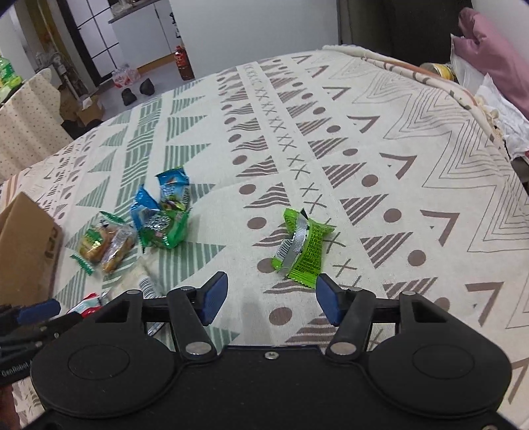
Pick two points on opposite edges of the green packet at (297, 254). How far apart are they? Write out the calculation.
Actual span ~ 5.1 cm
Edge pixels: (290, 278), (309, 218)
Span in pixels = sqrt((309 - 290)**2 + (278 - 218)**2) = 63 px
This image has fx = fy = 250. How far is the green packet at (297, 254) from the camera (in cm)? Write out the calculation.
Distance = focal length * actual span / span in pixels = 250 * 5.1 / 63 = 20.2 cm
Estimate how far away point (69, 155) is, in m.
0.45
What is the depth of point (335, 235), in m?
0.21
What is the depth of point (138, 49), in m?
1.85
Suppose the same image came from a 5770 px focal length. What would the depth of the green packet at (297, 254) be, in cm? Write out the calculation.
Distance = focal length * actual span / span in pixels = 5770 * 5.1 / 63 = 467.1 cm
